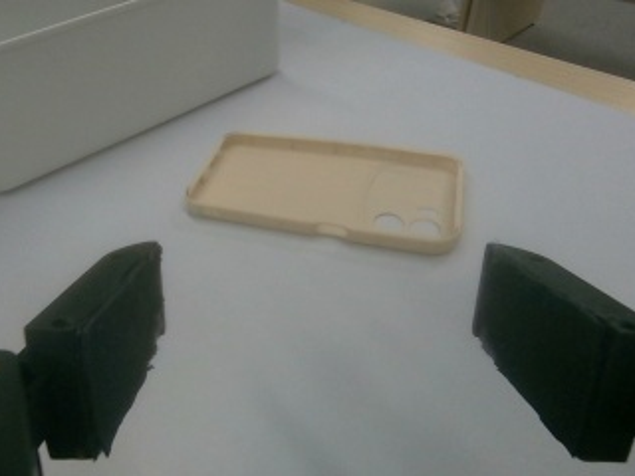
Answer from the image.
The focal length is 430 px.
| the beige case at (364, 193) estimated length | 169 millimetres |
| the beige case at (364, 193) depth estimate | 276 millimetres |
